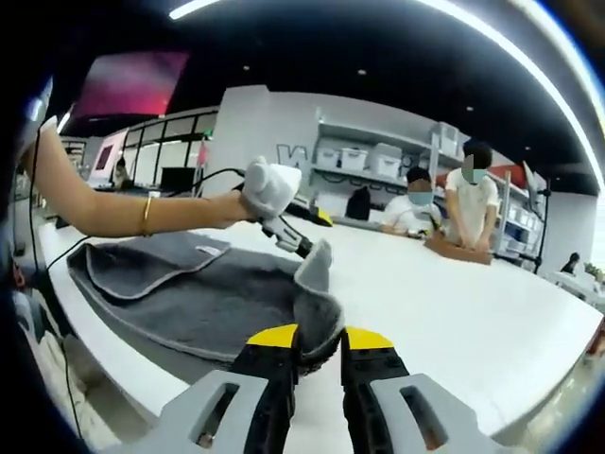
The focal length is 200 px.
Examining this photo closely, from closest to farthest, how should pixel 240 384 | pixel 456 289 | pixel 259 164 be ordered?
pixel 240 384, pixel 259 164, pixel 456 289

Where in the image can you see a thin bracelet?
(146, 215)

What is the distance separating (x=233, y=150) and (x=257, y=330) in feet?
9.804

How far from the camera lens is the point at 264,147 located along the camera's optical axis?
261.8 cm

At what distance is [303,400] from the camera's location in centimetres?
11.5

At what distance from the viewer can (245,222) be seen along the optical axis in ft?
2.646

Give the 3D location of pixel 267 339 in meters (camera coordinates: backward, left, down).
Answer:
(-0.087, 0.022, 0.051)

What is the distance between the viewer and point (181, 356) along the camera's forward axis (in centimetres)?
12.1

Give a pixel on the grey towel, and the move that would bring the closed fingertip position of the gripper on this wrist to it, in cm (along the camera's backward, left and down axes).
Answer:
[203, 301], offset (-8.9, 14.8, 2.8)

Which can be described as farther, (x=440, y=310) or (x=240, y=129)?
(x=240, y=129)

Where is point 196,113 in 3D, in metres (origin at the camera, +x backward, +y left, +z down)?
(-3.007, 2.365, -2.486)

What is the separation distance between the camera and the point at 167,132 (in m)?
3.103

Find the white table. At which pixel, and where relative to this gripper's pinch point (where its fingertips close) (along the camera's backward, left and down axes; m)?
(473, 312), offset (-0.141, -0.295, 0.092)

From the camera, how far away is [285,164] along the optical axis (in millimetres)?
2675

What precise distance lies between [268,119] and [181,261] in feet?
9.422

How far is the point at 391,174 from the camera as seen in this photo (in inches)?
92.78

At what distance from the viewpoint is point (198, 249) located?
36.0 centimetres

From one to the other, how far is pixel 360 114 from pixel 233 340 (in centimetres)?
316.7

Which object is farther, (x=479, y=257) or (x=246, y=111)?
(x=246, y=111)

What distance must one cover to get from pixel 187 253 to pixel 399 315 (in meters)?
0.384
